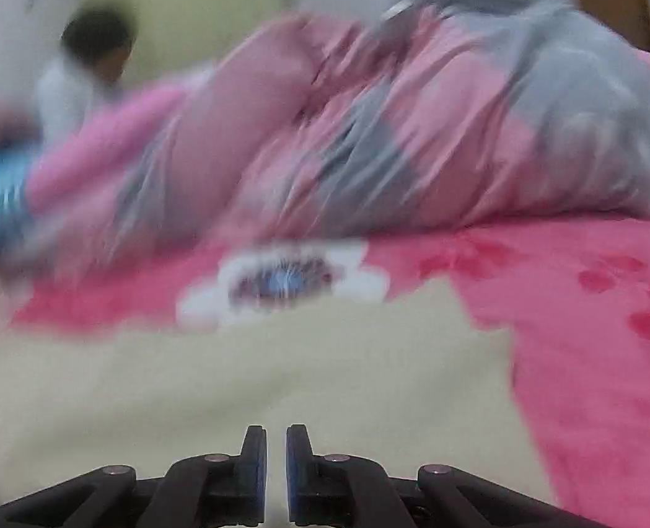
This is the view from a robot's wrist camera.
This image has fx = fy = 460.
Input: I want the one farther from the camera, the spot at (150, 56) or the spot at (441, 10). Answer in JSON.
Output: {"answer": "spot at (150, 56)"}
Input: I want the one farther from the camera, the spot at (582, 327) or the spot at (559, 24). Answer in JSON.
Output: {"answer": "spot at (559, 24)"}
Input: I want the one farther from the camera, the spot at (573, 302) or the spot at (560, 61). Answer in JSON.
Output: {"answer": "spot at (560, 61)"}
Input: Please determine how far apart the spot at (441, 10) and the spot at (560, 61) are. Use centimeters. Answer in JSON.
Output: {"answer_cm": 15.6}
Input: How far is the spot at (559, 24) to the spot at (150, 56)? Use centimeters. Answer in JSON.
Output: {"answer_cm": 214.5}
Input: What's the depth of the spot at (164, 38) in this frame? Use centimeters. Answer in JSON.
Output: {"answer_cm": 208.0}
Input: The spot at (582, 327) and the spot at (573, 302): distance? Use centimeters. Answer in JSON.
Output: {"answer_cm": 3.8}
